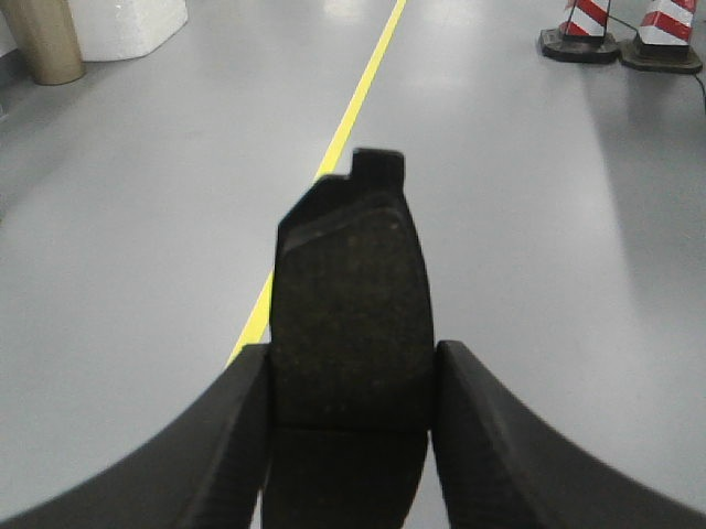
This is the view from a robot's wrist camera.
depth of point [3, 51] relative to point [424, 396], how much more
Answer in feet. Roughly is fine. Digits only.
8
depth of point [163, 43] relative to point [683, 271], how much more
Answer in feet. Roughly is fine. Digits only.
5
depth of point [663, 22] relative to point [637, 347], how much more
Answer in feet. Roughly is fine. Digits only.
4
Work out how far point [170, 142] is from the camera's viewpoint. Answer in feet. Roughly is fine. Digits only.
7
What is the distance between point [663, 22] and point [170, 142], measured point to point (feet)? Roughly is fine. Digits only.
8
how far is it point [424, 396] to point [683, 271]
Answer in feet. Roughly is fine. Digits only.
6
